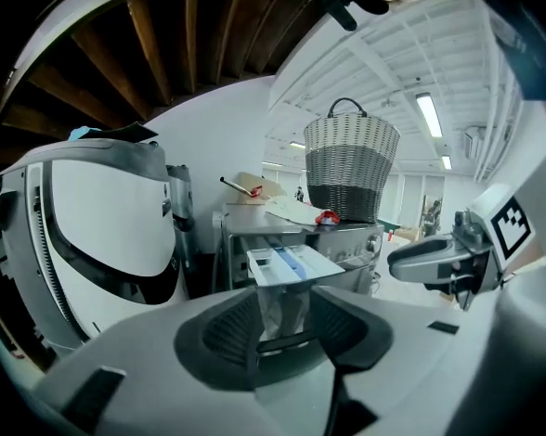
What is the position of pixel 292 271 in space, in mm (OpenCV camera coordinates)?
(35, 100, 248)

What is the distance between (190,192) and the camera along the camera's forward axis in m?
1.17

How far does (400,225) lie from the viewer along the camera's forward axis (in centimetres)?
385.1

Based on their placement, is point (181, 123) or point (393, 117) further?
point (393, 117)

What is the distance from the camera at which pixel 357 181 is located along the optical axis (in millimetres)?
462

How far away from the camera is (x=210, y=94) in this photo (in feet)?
3.95

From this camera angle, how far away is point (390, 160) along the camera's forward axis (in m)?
0.44

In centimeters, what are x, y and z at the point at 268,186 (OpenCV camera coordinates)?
(-5.5, -39.1, 171.9)

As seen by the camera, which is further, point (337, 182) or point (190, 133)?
point (190, 133)

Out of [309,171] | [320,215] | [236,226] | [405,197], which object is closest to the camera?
[236,226]

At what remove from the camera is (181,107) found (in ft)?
3.69

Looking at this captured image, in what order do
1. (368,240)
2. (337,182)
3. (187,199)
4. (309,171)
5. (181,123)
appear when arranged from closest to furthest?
1. (368,240)
2. (337,182)
3. (309,171)
4. (187,199)
5. (181,123)

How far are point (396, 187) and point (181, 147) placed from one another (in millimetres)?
6355

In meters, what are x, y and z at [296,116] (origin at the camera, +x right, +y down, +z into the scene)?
(0.487, -2.208, 2.580)

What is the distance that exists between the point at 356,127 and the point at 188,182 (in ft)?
4.12

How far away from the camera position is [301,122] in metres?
2.85

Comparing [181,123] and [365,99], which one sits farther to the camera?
[365,99]

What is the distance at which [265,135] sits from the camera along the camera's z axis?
1.69 meters

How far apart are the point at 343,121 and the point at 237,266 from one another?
0.58 meters

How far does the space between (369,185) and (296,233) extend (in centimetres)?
38.8

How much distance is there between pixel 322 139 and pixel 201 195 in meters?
1.46

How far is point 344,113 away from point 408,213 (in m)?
5.76

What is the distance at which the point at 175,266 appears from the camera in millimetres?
523
